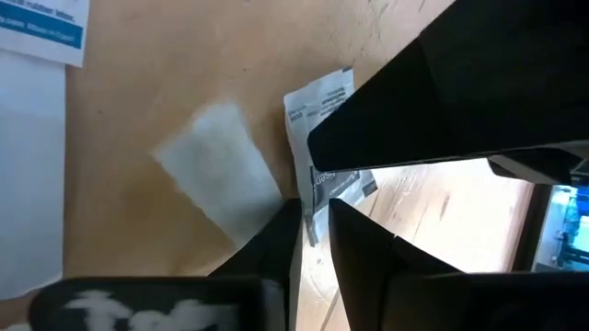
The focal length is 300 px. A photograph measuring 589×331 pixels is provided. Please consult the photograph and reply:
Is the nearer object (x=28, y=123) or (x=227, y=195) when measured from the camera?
(x=28, y=123)

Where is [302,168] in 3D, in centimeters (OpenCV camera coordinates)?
(0.3, 0.2, 10.4)

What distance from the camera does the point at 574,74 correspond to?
0.050 m

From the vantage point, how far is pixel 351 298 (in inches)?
3.18

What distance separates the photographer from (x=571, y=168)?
0.291ft

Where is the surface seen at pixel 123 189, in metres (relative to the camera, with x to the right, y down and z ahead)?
(-0.038, 0.006, 0.068)

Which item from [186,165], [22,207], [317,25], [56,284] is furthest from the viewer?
[317,25]

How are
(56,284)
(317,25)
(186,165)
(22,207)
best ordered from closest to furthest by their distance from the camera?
(56,284), (22,207), (186,165), (317,25)

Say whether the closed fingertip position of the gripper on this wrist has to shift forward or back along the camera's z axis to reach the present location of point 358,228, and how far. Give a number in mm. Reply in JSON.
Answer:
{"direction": "back", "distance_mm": 29}

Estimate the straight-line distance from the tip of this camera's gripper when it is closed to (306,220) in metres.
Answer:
0.006

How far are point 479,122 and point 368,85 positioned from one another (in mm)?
24

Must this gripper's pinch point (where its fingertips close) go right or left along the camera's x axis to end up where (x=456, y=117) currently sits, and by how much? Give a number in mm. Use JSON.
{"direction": "right", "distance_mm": 22}

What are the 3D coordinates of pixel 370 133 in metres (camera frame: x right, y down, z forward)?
(0.018, -0.007, 0.069)

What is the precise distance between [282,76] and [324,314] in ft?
0.318

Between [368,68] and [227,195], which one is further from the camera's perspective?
[368,68]

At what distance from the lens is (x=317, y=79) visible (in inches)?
4.08

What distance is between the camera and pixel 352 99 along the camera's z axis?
0.240 ft

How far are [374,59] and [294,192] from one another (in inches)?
2.58

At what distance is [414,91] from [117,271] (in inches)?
3.06

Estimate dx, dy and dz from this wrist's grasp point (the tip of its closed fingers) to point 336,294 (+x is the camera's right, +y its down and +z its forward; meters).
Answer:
(0.008, 0.038, 0.019)

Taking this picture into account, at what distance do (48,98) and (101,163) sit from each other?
0.015m

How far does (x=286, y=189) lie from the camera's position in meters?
0.101

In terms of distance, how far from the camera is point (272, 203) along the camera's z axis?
9.8 centimetres

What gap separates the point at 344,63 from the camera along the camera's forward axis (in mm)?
112

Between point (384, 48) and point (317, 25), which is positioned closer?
point (317, 25)

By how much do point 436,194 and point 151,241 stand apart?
16.7 cm

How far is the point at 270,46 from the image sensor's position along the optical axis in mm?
89
